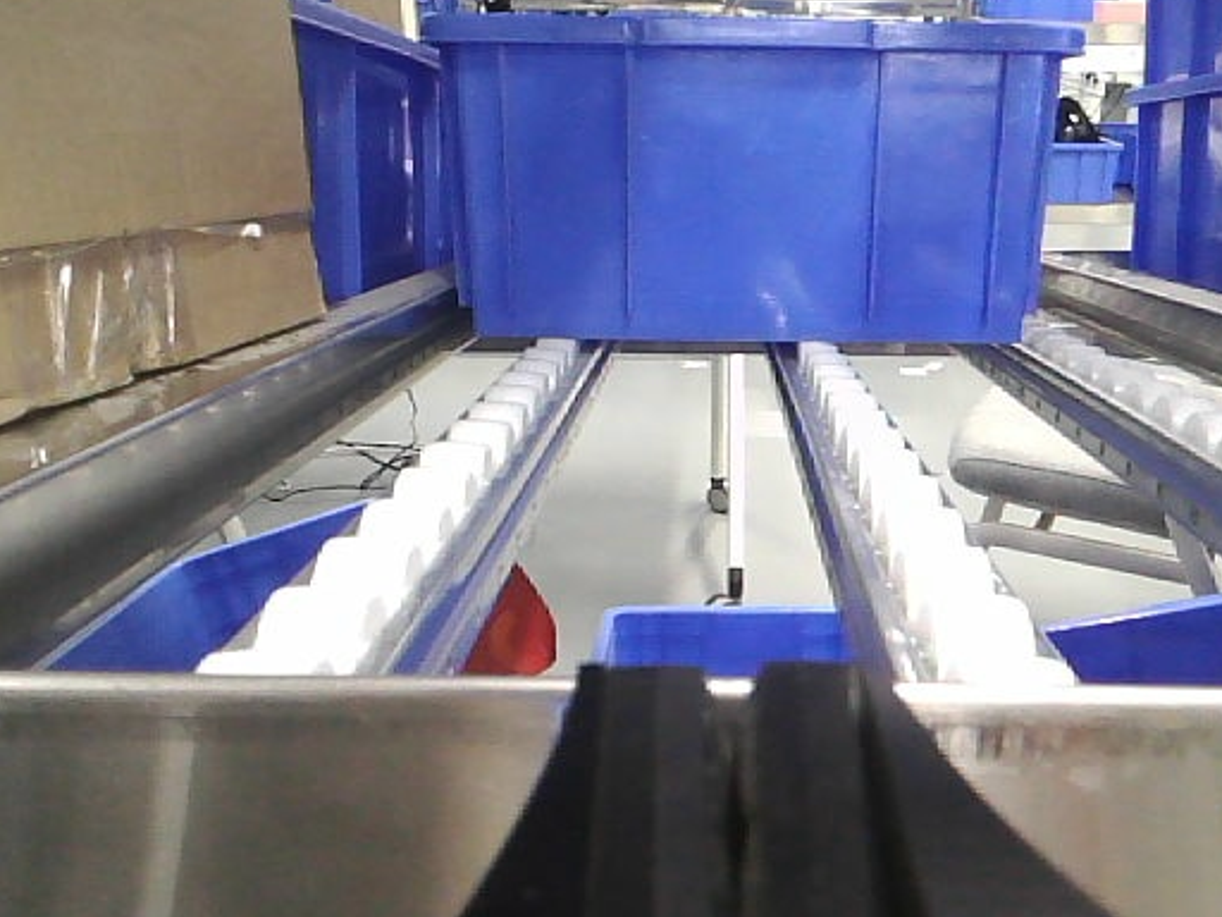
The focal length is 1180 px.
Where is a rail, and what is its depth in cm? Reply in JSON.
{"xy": [373, 342], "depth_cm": 60.6}
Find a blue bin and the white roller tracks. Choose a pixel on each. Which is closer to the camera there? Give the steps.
Blue bin: at (743, 175), depth ~ 65.2 cm
White roller tracks: at (461, 505), depth ~ 38.3 cm
Depths: 38.3 < 65.2
Answer: white roller tracks
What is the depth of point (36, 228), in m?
0.39
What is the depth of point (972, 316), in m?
0.70
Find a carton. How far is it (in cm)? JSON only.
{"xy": [122, 127], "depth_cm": 42.7}
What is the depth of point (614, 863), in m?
0.08
